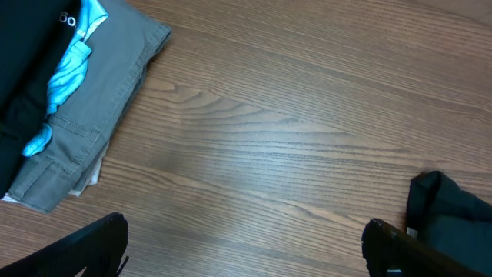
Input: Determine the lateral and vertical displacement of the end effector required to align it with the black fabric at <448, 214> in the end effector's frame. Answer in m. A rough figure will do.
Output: Aligning the claw with the black fabric at <448, 214> in the end effector's frame takes 0.29 meters to the right and 0.18 meters down.
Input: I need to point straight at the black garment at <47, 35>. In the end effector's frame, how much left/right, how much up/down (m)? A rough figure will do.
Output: It's 0.20 meters to the left and 0.06 meters up.
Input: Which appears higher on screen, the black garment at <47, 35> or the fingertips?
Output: The black garment at <47, 35> is higher in the image.
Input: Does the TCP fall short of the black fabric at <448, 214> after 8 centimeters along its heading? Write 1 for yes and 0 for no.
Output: 1
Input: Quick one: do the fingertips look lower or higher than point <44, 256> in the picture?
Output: In the picture, the fingertips appear higher than point <44, 256>.
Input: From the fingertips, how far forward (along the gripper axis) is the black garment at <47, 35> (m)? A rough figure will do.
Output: Looks like 0.19 meters.
